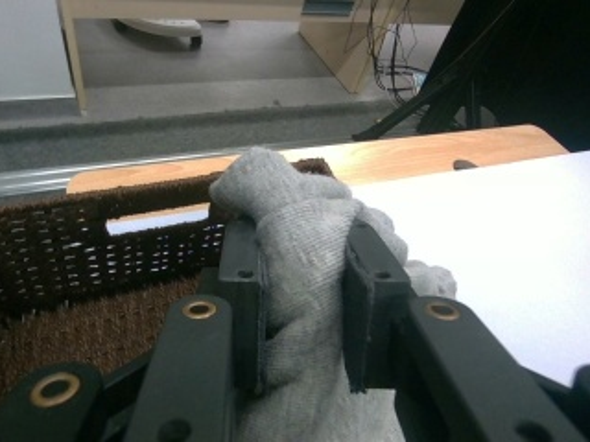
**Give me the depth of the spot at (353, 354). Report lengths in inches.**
It's about 3.3 in away.

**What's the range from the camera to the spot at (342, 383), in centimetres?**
It's 8.8 cm away.

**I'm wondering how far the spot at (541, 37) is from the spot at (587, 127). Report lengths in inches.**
It's about 13.5 in.

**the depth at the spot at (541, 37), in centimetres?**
Looks like 138.9 cm.

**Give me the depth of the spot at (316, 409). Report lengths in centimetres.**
8.2 cm, roughly.

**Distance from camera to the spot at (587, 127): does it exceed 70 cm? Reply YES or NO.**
YES.

